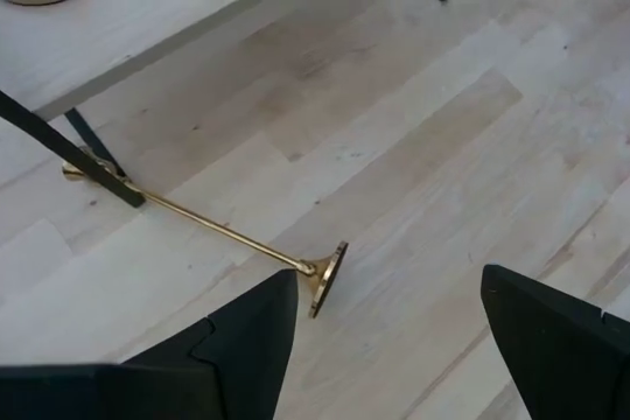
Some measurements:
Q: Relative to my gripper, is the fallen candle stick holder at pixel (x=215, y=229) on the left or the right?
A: The fallen candle stick holder at pixel (x=215, y=229) lies to the gripper's left.
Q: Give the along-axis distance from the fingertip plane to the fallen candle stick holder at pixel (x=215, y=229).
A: For the fingertips to be even with the fallen candle stick holder at pixel (x=215, y=229), the arm must advance 21.6 centimeters.
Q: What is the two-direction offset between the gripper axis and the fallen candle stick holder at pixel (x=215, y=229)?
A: The sideways and vertical offset from the gripper's axis to the fallen candle stick holder at pixel (x=215, y=229) is 13.3 centimeters left and 7.2 centimeters down.
